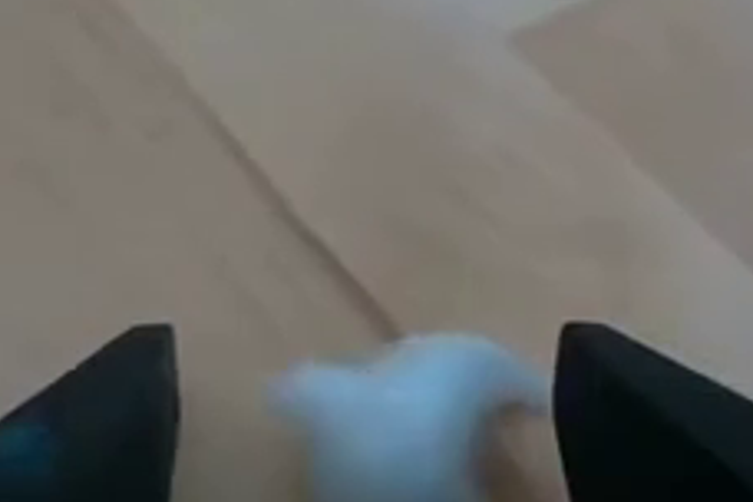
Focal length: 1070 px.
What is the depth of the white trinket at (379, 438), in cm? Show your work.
Physical span ≈ 2.3 cm
Endpoints: (276, 406), (484, 471)
Span in the image = √((484 − 276)² + (471 − 406)²) = 218 px
Distance = focal length × physical span ÷ span in the image = 1070 × 2.3 ÷ 218 = 11.3 cm
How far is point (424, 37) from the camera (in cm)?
15.9
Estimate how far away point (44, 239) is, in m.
0.13
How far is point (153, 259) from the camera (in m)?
0.13
